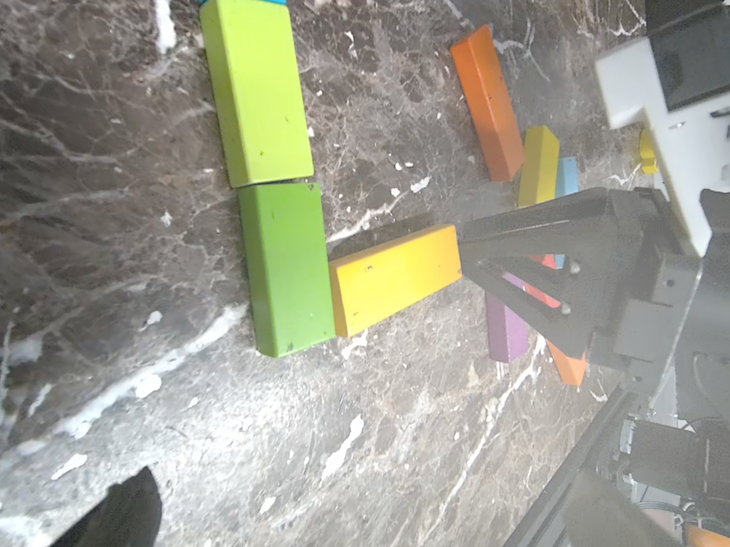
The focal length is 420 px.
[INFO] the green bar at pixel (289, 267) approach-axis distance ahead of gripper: 0.078 metres
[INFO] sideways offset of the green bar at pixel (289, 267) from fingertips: 0.025 metres to the left
